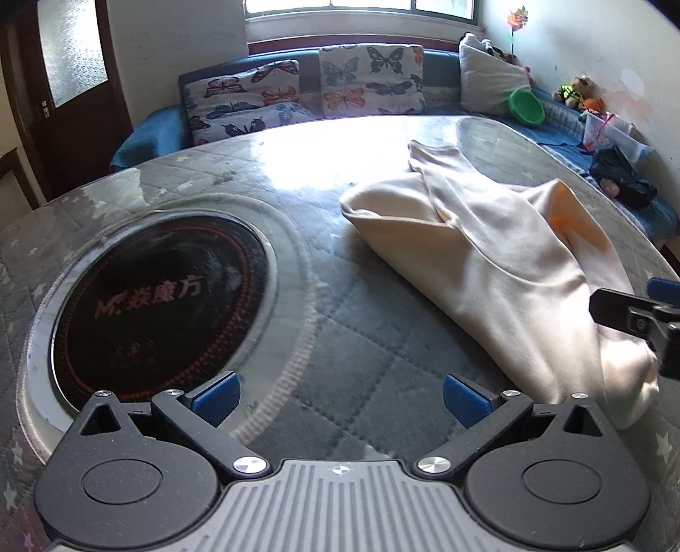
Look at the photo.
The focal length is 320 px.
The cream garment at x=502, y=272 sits 0.193 m from the camera.
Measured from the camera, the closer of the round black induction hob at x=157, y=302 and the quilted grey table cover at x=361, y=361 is the quilted grey table cover.
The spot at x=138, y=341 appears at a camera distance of 0.211 m.
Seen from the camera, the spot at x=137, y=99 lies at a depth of 1.287 m.
